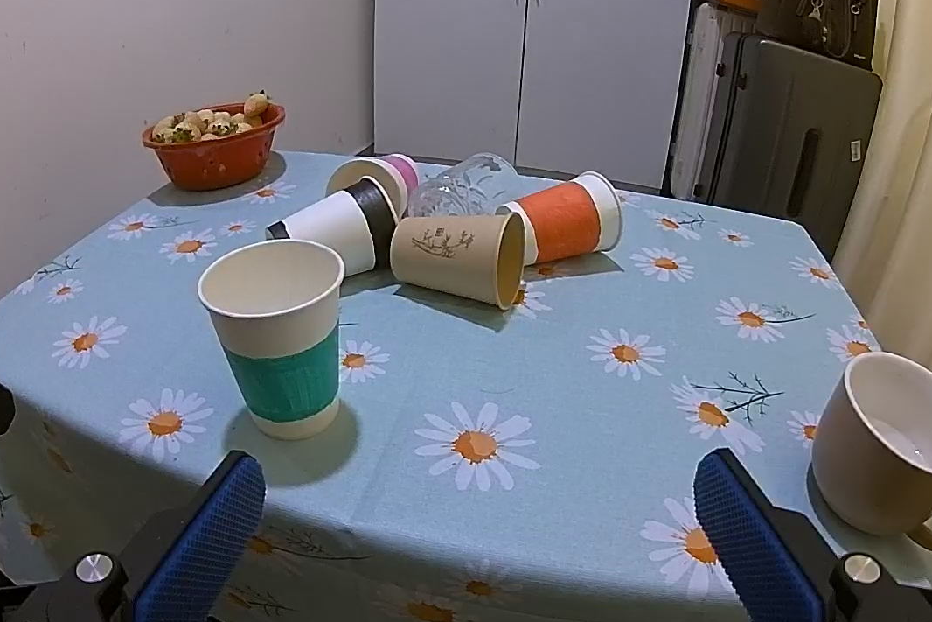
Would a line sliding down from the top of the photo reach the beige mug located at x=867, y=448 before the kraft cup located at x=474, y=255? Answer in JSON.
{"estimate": "no"}
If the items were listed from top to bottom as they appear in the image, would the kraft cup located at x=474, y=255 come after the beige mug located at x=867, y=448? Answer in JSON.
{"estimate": "no"}
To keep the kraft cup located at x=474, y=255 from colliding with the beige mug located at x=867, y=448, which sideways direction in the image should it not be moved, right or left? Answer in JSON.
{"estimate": "right"}
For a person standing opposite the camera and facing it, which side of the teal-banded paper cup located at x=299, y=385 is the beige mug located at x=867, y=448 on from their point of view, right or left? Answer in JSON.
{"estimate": "left"}
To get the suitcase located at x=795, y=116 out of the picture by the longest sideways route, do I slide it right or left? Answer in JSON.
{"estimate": "left"}
